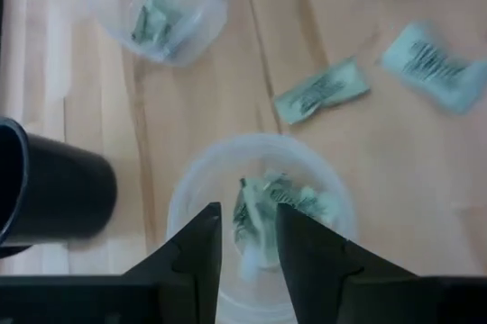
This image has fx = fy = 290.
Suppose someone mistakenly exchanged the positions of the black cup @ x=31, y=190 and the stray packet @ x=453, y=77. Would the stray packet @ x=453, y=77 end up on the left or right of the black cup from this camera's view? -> left
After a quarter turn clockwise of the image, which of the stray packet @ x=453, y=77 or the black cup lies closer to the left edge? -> the black cup
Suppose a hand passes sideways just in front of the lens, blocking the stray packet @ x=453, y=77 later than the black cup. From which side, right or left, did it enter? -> left
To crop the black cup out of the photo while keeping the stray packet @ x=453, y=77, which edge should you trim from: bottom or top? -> bottom
